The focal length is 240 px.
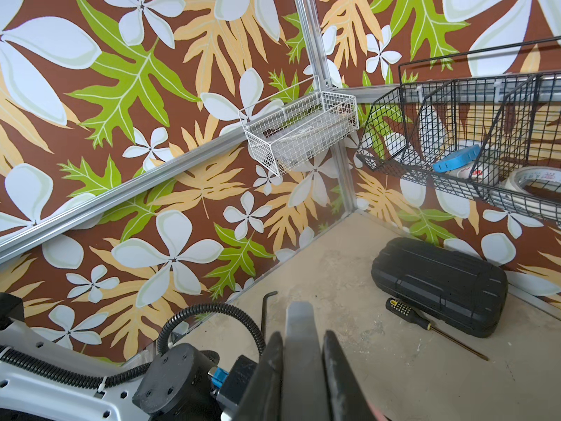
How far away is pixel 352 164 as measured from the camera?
797 mm

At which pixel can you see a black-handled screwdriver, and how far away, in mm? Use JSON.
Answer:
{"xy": [403, 311], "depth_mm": 491}

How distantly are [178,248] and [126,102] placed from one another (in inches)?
13.73

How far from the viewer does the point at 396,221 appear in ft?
2.409

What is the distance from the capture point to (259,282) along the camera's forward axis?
762 millimetres

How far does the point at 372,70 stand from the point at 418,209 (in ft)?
1.182

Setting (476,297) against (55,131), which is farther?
(55,131)

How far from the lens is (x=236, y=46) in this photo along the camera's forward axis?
58.7 cm

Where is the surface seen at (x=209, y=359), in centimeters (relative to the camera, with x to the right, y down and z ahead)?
(-7.1, 14.3, 25.1)

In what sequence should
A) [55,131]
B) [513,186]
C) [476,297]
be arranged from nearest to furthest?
[513,186] → [476,297] → [55,131]

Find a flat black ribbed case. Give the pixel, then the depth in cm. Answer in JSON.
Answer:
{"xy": [439, 284], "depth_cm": 45.8}

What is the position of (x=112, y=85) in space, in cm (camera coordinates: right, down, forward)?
(-34.0, -23.8, 51.4)

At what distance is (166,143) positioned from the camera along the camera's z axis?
58.8 centimetres

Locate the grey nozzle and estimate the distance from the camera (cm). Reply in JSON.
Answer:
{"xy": [300, 364], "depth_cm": 7.3}

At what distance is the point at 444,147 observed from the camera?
1.536ft

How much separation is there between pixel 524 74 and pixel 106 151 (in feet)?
2.453

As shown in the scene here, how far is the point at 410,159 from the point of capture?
561 mm

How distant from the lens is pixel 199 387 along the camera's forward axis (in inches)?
8.82

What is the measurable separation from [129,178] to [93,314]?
1.131 feet

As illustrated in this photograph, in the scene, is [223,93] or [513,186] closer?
[513,186]
